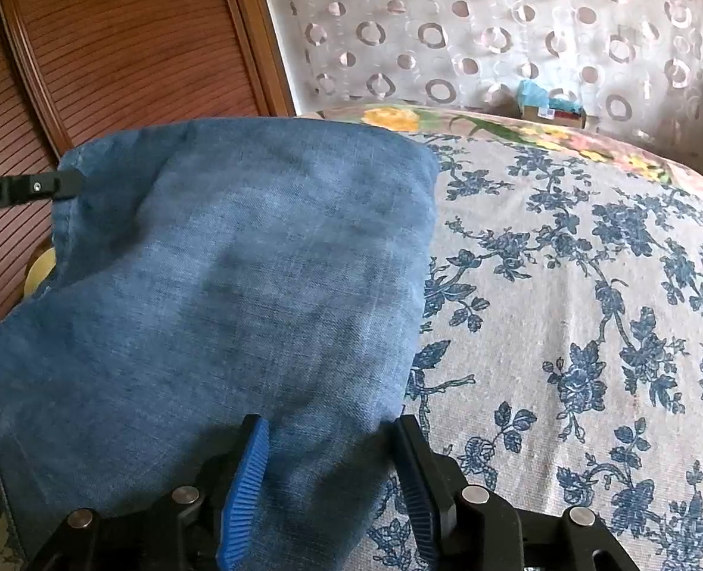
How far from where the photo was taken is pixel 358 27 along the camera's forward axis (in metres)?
1.644

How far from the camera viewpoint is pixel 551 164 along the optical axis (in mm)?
280

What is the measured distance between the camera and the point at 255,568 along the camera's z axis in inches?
3.35

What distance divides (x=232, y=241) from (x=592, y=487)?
0.183 m

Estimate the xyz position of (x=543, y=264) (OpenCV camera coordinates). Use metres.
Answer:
(0.110, -0.015, 0.194)

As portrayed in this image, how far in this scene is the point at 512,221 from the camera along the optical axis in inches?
8.92

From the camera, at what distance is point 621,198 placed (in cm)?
23.5

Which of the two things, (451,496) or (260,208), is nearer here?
(451,496)

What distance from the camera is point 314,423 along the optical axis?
114 mm

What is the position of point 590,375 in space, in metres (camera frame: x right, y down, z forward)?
(0.110, 0.037, 0.140)

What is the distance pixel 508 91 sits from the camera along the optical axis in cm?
164.4

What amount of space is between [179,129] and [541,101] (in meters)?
1.869

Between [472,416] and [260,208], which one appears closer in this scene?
[472,416]

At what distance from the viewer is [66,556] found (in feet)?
0.138

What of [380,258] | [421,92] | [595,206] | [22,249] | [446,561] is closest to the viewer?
[446,561]

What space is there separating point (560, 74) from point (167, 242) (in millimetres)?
2048

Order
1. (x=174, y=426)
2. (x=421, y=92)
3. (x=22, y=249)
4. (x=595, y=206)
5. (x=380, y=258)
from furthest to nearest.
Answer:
(x=421, y=92), (x=22, y=249), (x=595, y=206), (x=380, y=258), (x=174, y=426)

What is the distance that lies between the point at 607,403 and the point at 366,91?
6.954 ft

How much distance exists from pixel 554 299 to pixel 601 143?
54.12 inches

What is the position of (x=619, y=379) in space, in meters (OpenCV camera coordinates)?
(0.126, 0.038, 0.135)

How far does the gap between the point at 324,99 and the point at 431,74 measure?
651 mm

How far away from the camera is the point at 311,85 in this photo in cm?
198.0
